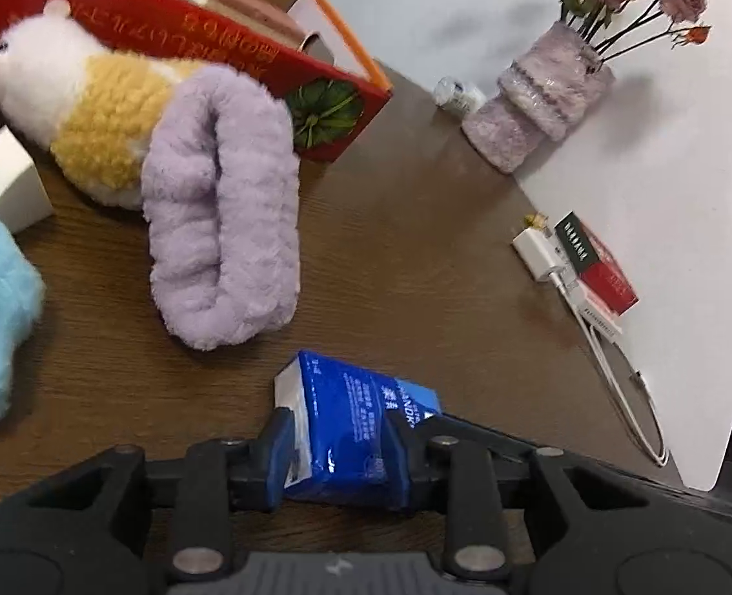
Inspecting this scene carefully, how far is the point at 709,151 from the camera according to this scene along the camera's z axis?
0.52 metres

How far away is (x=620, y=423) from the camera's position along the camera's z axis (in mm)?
434

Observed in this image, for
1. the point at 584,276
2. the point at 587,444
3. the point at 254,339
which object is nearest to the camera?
the point at 254,339

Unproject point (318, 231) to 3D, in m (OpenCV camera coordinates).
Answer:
(-0.028, -0.039, 0.280)

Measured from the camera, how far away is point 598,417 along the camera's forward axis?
1.321 ft

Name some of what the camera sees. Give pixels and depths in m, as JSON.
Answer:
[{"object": "white-and-yellow plush animal", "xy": [85, 97], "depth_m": 0.149}, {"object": "blue tissue pack", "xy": [356, 426], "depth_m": 0.167}, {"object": "lilac fluffy roll", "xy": [221, 207], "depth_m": 0.157}, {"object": "brown table", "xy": [408, 232], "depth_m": 0.356}]

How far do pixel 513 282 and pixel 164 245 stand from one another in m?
0.35

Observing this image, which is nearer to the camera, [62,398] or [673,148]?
[62,398]

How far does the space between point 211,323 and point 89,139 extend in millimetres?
86

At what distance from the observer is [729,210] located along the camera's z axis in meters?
0.50

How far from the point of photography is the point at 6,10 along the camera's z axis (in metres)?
0.16

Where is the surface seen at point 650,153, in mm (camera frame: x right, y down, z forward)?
(414, -208, 590)

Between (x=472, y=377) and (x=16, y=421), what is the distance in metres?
0.25

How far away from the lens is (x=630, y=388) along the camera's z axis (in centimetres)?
52.1

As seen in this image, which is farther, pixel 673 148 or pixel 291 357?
pixel 673 148

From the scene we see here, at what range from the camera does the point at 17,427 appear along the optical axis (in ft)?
0.37

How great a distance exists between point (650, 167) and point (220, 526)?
0.71 m

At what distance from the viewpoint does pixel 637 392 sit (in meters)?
0.54
